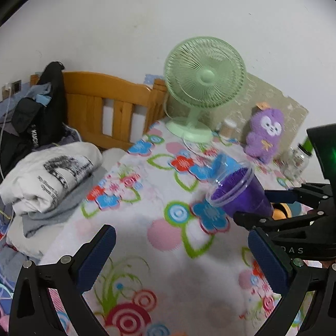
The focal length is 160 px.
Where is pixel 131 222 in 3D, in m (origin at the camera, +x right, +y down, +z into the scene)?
(-0.058, 0.085, 0.235)

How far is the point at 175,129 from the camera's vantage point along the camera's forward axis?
515 mm

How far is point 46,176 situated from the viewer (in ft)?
1.060

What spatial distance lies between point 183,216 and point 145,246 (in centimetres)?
8.8

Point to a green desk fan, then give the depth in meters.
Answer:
(203, 85), 0.359 meters

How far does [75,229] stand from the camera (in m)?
0.198

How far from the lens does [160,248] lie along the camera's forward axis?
0.211 m

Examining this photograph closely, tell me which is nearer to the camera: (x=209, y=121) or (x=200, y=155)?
(x=200, y=155)

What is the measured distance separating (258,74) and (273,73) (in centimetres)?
6.5

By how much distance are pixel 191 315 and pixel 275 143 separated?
0.583 m

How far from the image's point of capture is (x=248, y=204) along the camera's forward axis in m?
0.167

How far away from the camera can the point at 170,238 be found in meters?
0.227

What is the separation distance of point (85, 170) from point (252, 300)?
0.534 m

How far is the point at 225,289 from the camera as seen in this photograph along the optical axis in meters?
0.170

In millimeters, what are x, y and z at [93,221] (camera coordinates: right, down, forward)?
(-117, 80, 218)

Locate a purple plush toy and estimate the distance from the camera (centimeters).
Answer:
(265, 134), 48.5 centimeters

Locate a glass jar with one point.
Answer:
(296, 160)

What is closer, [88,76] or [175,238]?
[175,238]

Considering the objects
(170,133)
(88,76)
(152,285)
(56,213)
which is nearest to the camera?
(152,285)

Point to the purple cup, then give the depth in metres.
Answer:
[237,191], 0.169 metres

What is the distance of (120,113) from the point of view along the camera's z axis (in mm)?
657
